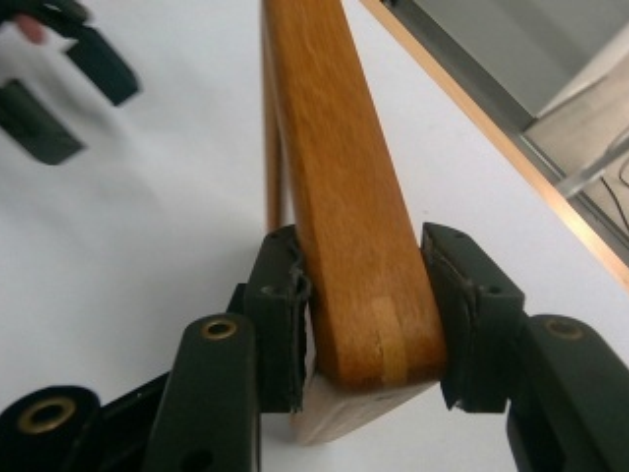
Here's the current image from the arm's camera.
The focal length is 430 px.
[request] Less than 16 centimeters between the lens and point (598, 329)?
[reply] No.
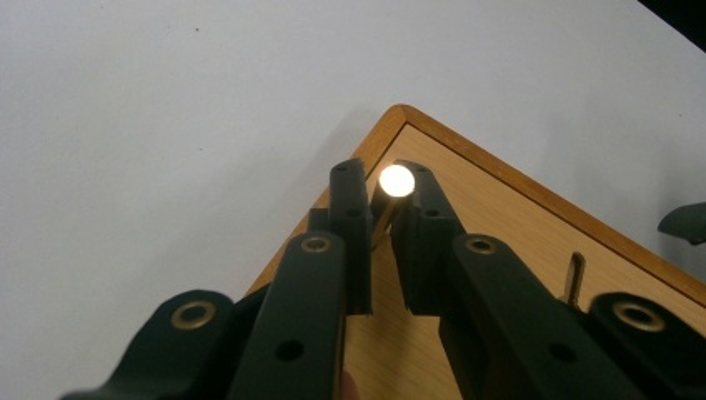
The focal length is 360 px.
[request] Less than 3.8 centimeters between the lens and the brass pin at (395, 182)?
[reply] No.
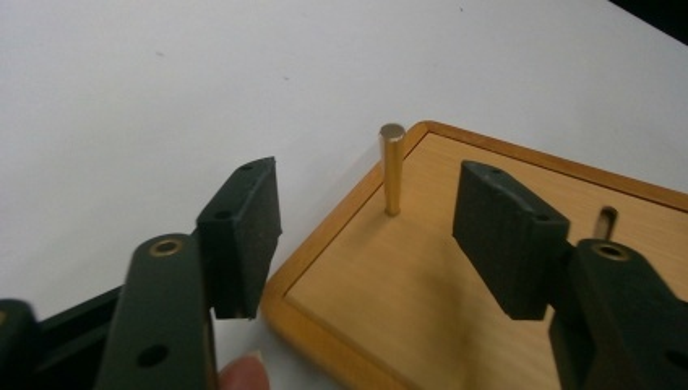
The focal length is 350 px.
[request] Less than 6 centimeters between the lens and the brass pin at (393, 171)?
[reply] No.
